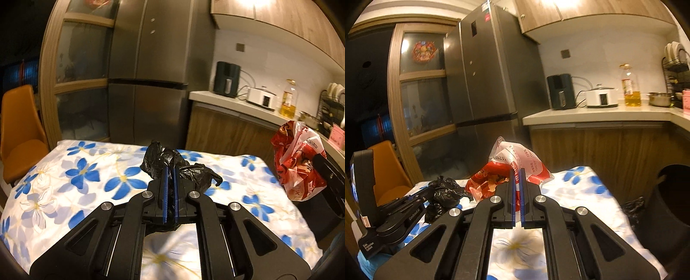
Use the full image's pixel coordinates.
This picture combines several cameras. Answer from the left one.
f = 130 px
Give me the range from the camera to the floral tablecloth at (82, 172). Tell me briefly.
=> I'd say 258 millimeters.
Can you see whether pixel (78, 61) or the black plastic bag at (169, 156) is farther from the camera? Tell me briefly.
=> That would be pixel (78, 61).
I'd like the distance from the camera to pixel (212, 205). Tell me briefly.
=> Somewhere near 66 millimeters.
